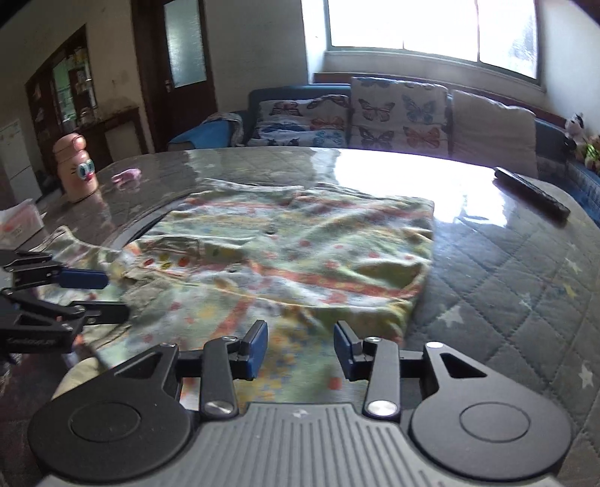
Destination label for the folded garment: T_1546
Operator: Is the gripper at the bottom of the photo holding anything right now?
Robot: No, its blue-tipped fingers are open with nothing gripped between them.
Operator: which of pixel (226, 366) and pixel (272, 167) does the camera see from farther away
Format: JSON
Robot: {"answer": "pixel (272, 167)"}
Operator: Depth check: which is nearer the camera, pixel (272, 359) or the pink figure-shaped container @ (75, 168)? Format: JSON
Robot: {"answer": "pixel (272, 359)"}
Operator: Would you say pixel (426, 248) sits under 30 cm away from the camera? Format: JSON
Robot: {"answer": true}
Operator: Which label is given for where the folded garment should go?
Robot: T_1546
Operator: distance from camera to pixel (501, 366) in centimeters? Format: JSON
Robot: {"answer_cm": 15.0}
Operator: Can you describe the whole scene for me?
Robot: A multicoloured patterned garment lies on a table with a grey quilted, star-patterned cover, with black robot grippers close to the camera. A pink bottle-like item with a face and a dark remote are also on the table. Behind it are a blue sofa with cushions, some of them with butterflies, a bright window and a dark wooden door.
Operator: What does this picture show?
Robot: A robot's black gripper faces a colourful patterned garment spread out on a table in a living room, with a second gripper visible at the left.
